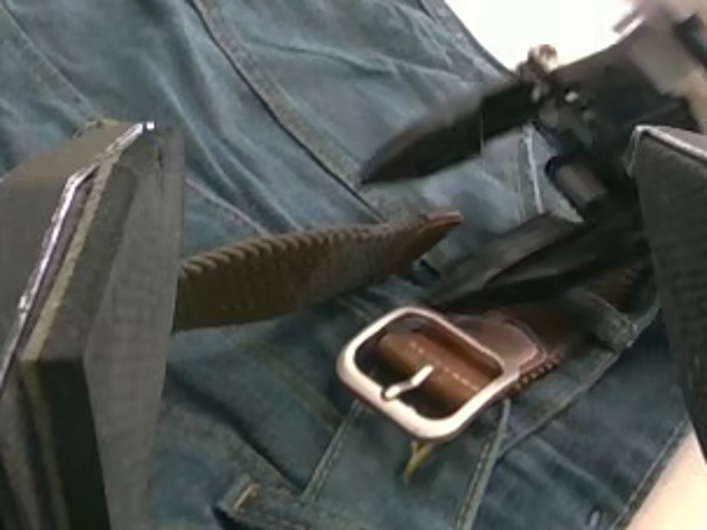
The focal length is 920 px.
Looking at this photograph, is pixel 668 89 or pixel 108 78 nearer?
pixel 668 89

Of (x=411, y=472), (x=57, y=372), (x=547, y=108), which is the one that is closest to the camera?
(x=57, y=372)

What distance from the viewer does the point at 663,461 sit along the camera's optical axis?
0.30 metres

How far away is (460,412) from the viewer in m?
0.26

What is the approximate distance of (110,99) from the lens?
0.34 metres

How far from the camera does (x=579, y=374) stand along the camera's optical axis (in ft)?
1.02

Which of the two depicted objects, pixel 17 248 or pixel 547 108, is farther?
pixel 547 108

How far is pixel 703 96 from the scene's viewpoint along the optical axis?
0.27 meters

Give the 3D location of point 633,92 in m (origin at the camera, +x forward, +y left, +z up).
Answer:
(0.283, -0.087, 0.054)

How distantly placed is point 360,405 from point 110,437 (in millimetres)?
211

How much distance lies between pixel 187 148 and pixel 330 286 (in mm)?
91

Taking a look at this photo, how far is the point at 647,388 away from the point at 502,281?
0.206ft

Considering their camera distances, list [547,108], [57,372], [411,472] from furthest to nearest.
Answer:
[547,108] > [411,472] > [57,372]

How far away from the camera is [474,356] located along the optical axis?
28.2 centimetres

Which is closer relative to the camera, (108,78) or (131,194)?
(131,194)

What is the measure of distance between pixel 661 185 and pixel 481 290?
21.4cm

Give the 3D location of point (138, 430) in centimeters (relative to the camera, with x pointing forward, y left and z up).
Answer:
(7.5, 1.7, -1.3)

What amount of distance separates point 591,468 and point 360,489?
7.9 centimetres

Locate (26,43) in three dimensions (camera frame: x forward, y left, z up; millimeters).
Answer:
(347, 130, 87)

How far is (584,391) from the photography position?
1.004 ft

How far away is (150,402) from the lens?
79 mm

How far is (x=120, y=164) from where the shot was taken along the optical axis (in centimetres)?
7.6

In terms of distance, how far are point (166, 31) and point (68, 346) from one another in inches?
14.13
